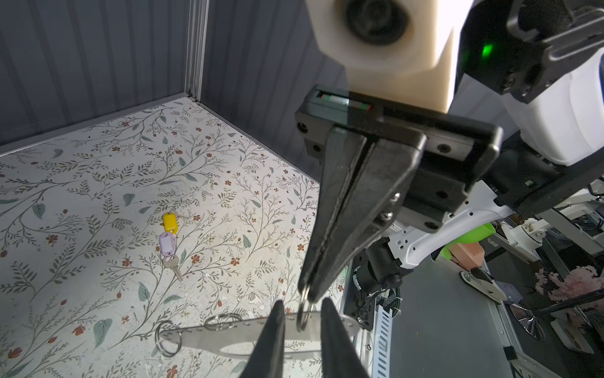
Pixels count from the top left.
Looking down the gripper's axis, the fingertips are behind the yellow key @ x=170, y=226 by 29.0 centimetres.
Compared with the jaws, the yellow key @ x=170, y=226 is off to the left.
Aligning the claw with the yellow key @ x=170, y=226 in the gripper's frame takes 26.6 centimetres to the left and 17.1 centimetres down.
